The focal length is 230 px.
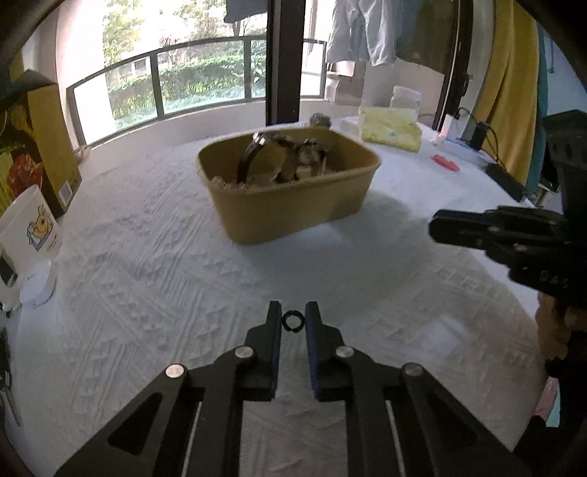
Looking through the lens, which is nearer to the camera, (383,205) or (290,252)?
(290,252)

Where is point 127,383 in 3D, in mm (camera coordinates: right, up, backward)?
(-107, -87, -100)

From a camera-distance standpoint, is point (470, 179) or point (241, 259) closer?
point (241, 259)

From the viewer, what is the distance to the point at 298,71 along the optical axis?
0.42m

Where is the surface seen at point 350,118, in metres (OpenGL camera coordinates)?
(0.147, 0.320, -0.464)

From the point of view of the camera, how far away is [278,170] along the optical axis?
0.26 meters

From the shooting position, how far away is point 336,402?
0.351ft

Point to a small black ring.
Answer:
(292, 320)

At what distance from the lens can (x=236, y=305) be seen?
0.489 ft

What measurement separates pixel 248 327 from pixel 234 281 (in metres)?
0.04

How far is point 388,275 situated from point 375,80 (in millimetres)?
2436

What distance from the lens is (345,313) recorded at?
0.15m

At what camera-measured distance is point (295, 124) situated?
0.41 meters

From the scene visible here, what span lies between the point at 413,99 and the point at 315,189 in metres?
0.42

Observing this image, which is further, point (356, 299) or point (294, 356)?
point (356, 299)

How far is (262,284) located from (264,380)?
0.10 m

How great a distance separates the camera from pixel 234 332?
13.5 cm

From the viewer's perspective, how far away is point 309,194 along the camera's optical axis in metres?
0.17

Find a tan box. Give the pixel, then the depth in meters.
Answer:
[294, 206], 0.170 meters
